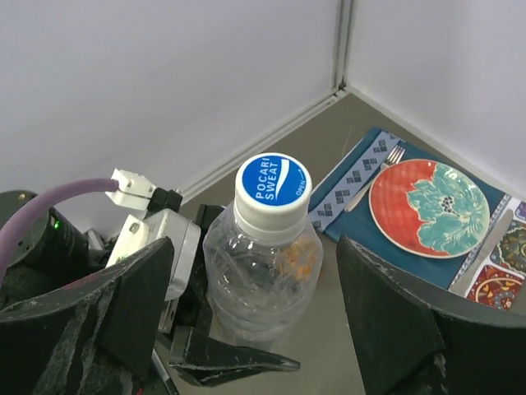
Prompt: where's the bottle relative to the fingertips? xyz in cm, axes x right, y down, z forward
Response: (0.3, -0.1, -1.2)

